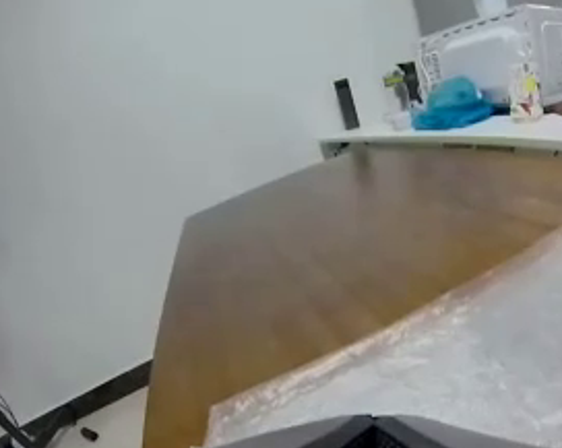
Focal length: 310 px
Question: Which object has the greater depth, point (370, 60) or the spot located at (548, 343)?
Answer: Looks like point (370, 60).

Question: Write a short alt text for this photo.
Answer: A tilted view across a brown wooden table against a pale wall, with assorted items on a white surface behind it.

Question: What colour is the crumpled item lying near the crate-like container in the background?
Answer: Bright blue

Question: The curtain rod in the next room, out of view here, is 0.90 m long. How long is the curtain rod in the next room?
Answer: The curtain rod in the next room is 0.90 m long.

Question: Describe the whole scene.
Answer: A brown wooden table fills the middle of a tilted view, with a whitish, wrinkled sheet covering its near side. Behind it, a white surface holds a crumpled blue item, a white crate-like container and a few smaller objects. A plain pale wall with a dark baseboard rises on the left.

